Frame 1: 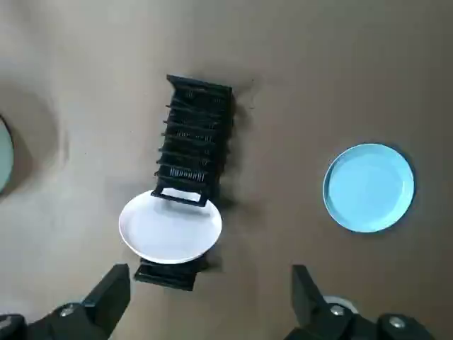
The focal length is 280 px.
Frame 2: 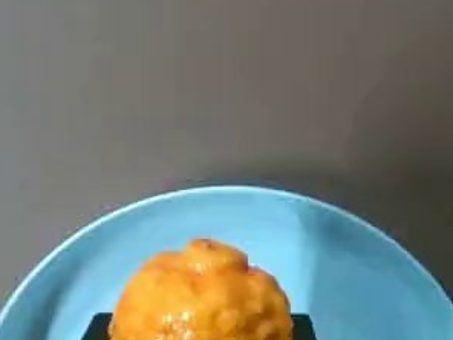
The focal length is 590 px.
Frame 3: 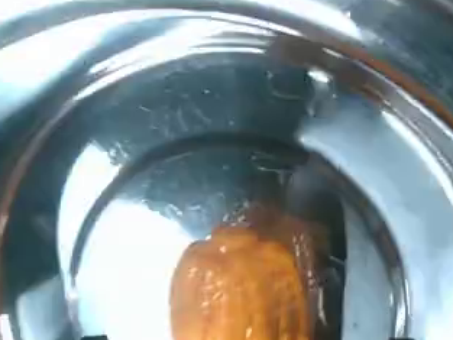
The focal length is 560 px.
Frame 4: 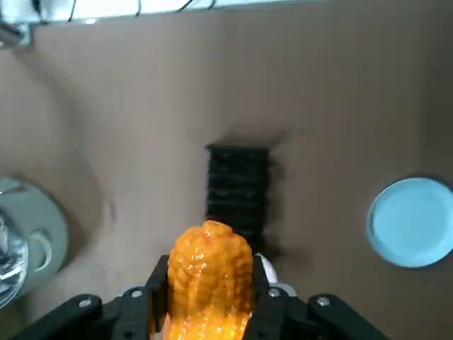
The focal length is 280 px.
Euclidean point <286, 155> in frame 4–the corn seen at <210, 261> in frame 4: 48.3 cm
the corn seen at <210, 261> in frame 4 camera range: 12.0 cm
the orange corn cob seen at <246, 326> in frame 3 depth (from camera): 17.1 cm
